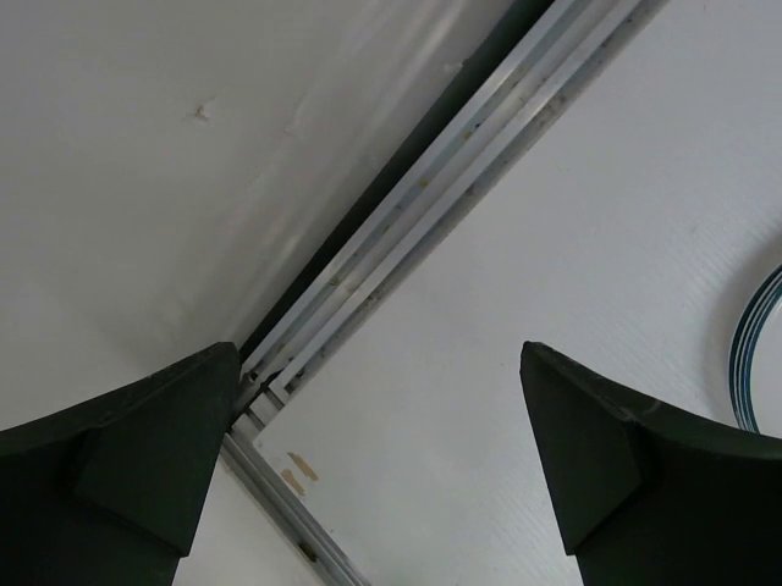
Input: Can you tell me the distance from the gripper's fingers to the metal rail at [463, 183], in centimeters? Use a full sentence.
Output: Measured from the fingertips, the metal rail at [463, 183] is 21.0 centimeters away.
